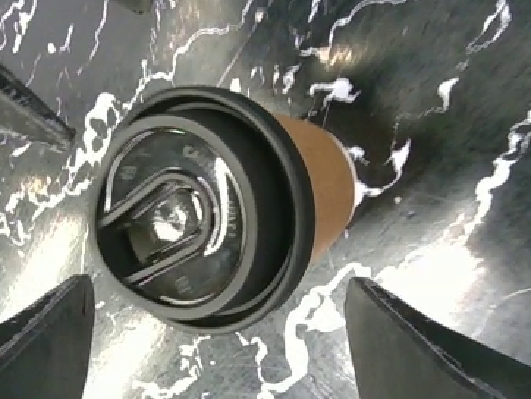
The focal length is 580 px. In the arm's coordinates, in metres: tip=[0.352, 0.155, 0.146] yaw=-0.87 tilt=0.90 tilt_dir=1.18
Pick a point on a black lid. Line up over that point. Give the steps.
Black lid: pixel (201, 225)
Spot straight below the gripper: (287, 260)
Gap right in the image ≈ -0.027 m
Gap up in the image ≈ 0.011 m
Image right, in the arm's axes = (cos(yaw), sin(yaw)) = (cos(-0.87), sin(-0.87)) = (0.645, -0.764)
Image up, in the arm's axes = (-sin(yaw), cos(yaw)) = (0.764, 0.645)
Move = gap right × image right + gap up × image up = -0.027 × (0.645, -0.764) + 0.011 × (0.764, 0.645) = (-0.009, 0.028) m
New position = tip + move = (0.352, 0.155) + (-0.009, 0.028) = (0.343, 0.183) m
Distance to move = √((-0.009)² + 0.028²) = 0.029 m
Lined up before moving (within 0.02 m)? 0.029 ≥ 0.02, so no
